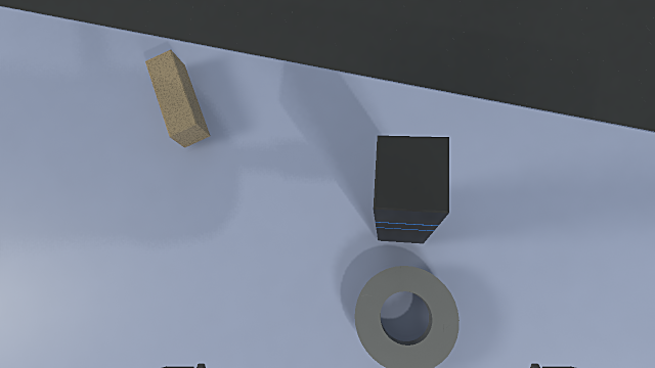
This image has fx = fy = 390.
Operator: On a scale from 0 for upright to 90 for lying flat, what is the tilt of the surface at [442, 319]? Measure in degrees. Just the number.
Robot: 90
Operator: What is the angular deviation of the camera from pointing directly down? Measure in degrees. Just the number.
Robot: 17
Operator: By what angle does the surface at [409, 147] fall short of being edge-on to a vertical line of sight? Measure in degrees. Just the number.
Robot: 90
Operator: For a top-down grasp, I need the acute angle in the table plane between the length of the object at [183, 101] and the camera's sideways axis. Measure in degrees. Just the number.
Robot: 67
